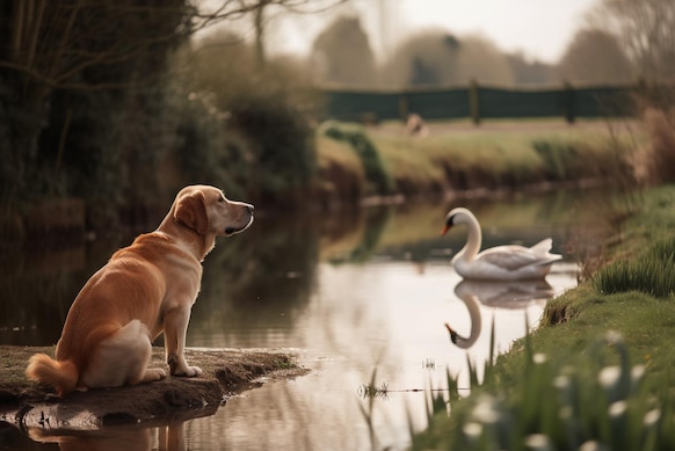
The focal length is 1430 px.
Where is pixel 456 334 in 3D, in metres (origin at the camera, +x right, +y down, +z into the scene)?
(1.02, 0.93, 12.24)

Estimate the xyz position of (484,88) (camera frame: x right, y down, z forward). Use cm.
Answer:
(644, -601, 6292)

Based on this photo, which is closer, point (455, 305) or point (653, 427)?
point (653, 427)

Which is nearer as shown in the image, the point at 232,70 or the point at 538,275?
the point at 538,275

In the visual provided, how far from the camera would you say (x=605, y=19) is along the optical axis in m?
64.6

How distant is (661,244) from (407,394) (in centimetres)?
367

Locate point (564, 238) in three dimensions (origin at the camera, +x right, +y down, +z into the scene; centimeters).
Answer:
(348, 20, 2197)

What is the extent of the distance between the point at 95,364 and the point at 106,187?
16078 mm

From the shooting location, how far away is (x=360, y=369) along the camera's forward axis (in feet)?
34.3

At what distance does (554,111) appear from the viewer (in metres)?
62.7

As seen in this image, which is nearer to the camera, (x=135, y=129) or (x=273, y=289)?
(x=273, y=289)

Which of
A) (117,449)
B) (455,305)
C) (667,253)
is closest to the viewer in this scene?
(117,449)

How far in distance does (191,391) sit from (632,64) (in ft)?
76.6

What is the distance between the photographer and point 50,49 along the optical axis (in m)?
21.5

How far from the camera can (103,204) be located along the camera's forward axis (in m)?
24.6

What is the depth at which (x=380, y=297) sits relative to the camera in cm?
1536

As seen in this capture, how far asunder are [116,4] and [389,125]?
124ft

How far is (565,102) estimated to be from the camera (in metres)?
62.4

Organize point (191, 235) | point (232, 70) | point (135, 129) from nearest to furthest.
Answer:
point (191, 235) → point (135, 129) → point (232, 70)

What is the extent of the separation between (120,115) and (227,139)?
21.0 feet

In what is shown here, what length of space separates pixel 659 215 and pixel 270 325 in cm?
580

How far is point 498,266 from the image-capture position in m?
16.3

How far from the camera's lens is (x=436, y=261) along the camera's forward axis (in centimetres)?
1964
